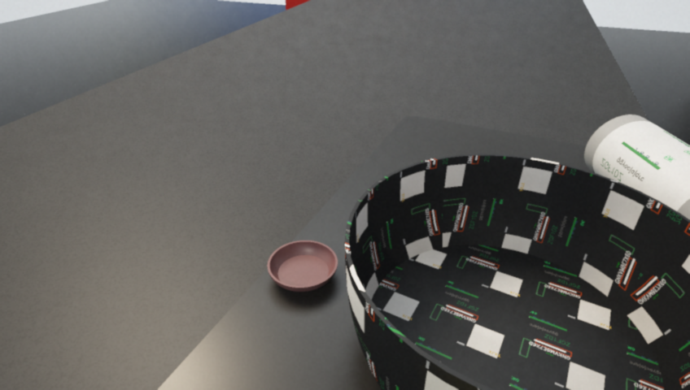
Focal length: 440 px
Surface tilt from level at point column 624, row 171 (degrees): 81 deg
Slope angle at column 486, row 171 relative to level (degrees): 88 deg
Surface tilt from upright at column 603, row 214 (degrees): 5 deg
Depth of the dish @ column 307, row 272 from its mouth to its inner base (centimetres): 1 cm
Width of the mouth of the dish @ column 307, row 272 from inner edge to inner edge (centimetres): 5 cm
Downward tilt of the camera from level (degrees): 33 deg
